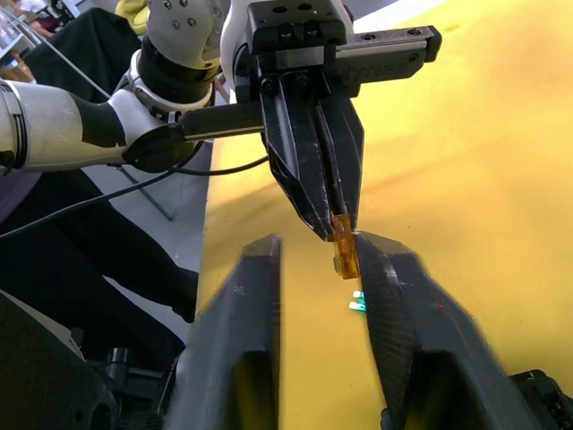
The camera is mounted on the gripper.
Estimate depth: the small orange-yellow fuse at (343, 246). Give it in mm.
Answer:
Around 102mm
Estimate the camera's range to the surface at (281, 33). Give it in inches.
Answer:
Around 5.4in
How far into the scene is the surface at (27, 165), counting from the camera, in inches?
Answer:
Around 10.7in
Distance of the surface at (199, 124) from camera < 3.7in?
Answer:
No
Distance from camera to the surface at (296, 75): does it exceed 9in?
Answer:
No
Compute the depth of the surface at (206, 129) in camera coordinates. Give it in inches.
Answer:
Around 6.5in
